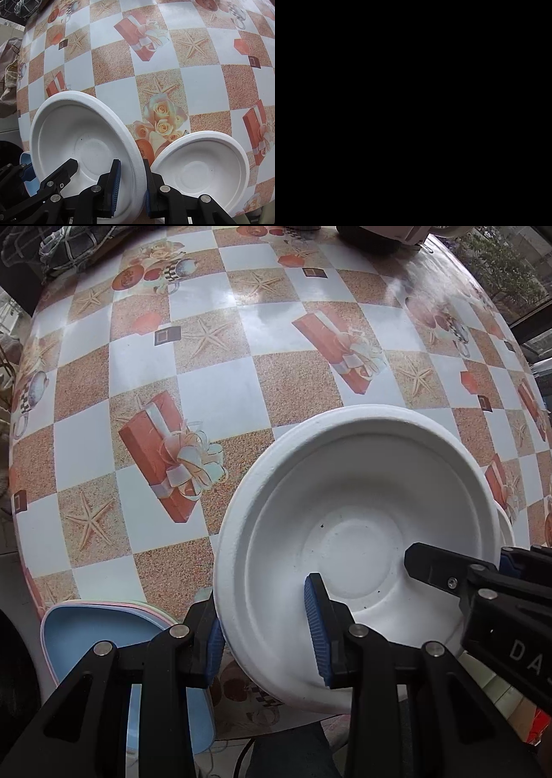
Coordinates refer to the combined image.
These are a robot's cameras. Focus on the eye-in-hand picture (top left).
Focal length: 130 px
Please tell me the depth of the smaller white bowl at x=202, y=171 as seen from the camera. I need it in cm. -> 14.0 cm
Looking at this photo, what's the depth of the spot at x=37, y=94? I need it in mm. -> 219 mm
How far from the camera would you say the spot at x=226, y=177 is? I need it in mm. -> 127 mm
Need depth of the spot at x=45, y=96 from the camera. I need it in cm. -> 21.4 cm
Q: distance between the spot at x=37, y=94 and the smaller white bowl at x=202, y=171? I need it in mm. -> 320 mm
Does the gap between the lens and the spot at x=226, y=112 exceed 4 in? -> Yes
